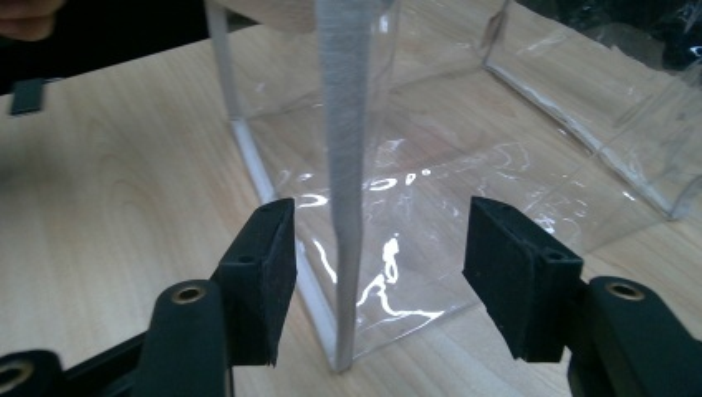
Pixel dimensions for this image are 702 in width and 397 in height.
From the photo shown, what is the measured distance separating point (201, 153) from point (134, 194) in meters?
0.05

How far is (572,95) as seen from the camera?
31.8 cm

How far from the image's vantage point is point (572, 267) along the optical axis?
68mm

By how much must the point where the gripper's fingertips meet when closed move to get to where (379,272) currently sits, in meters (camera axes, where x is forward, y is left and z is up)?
(0.093, -0.008, -0.035)

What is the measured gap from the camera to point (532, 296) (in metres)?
0.07

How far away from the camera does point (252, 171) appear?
0.25 meters

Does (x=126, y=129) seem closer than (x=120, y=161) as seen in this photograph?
No

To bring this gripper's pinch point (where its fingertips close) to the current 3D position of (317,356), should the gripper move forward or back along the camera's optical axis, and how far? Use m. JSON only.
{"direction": "forward", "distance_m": 0.063}

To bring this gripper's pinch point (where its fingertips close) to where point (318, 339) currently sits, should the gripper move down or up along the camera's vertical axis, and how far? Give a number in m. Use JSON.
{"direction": "down", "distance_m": 0.065}

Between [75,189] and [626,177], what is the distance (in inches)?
15.00

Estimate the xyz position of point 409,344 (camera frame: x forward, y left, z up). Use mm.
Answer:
(181, -30, -74)

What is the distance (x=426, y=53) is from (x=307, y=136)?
0.537ft

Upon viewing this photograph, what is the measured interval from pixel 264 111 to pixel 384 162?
0.11 meters

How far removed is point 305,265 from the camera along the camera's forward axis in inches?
8.11

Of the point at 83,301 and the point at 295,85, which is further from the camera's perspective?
the point at 295,85

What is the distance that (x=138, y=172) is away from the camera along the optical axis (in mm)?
246

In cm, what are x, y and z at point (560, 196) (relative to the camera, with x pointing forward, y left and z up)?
(24.6, -14.4, 0.2)

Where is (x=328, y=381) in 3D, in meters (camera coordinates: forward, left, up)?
(0.169, 0.010, -0.086)

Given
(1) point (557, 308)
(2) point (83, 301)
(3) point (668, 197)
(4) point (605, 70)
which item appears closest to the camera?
(1) point (557, 308)

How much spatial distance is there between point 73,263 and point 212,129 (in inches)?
4.96

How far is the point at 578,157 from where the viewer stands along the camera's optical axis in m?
0.27

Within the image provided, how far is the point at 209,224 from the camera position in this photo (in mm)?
221

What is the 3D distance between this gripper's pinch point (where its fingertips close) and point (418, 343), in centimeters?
9.9

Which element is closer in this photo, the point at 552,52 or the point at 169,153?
the point at 169,153

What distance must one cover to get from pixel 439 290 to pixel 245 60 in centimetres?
26.9

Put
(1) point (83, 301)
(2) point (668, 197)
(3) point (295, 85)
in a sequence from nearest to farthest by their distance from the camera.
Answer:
(1) point (83, 301) < (2) point (668, 197) < (3) point (295, 85)

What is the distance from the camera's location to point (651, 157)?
272 mm
